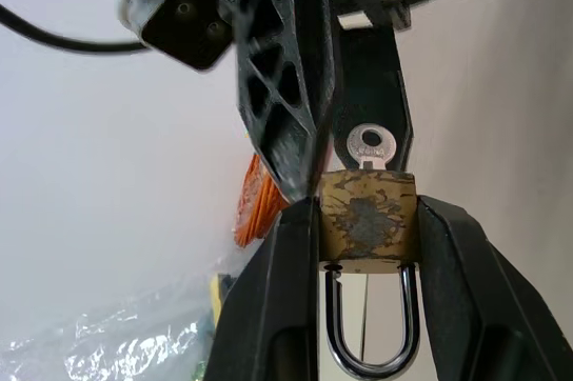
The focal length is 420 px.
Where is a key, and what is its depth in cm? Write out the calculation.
Position in the image: (367, 146)
Opposite edges: (346, 144), (396, 147)
Span in pixels = √((396 − 346)² + (147 − 144)²) = 50 px
Real span ≈ 1.4 cm
Depth = focal length × real span ÷ span in pixels = 420 × 1.4 ÷ 50 = 11.8 cm
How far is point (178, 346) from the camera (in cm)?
48.0
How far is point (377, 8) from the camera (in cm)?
12.7
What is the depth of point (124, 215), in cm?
62.6
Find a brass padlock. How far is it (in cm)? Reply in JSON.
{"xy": [367, 227], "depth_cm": 9.1}
